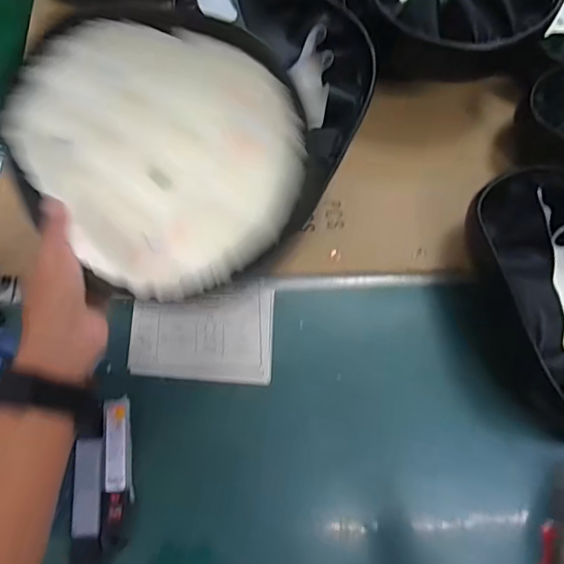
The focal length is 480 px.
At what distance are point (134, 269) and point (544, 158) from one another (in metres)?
0.485

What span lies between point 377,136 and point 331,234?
0.150 meters

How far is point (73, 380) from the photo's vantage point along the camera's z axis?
303 mm

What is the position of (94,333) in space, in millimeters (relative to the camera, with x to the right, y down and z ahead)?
(-132, 35, 321)

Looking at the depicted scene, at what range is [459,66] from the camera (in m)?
0.602

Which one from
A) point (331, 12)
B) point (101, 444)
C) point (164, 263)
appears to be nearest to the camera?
point (164, 263)

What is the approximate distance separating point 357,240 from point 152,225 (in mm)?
278

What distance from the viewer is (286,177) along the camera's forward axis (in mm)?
350

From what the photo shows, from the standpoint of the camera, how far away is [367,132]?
0.611 meters

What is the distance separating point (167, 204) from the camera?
1.187ft

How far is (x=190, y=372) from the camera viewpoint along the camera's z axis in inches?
19.59

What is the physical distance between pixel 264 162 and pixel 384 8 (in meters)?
0.318

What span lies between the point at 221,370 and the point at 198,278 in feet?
0.582

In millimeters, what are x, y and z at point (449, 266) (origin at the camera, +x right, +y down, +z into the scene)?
(183, -20, 562)

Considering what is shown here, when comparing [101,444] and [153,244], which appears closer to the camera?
[153,244]

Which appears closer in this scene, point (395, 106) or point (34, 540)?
point (34, 540)

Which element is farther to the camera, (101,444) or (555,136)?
(555,136)

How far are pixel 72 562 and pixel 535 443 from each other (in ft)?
1.478

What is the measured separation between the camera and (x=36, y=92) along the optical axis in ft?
1.233

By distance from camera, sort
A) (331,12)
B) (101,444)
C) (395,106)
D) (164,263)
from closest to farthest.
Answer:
1. (164,263)
2. (101,444)
3. (331,12)
4. (395,106)

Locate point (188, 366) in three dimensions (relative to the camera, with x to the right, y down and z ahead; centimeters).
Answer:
(-10.1, 8.7, 49.9)

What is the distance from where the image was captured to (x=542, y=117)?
581 mm

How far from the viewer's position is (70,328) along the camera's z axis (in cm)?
30.6
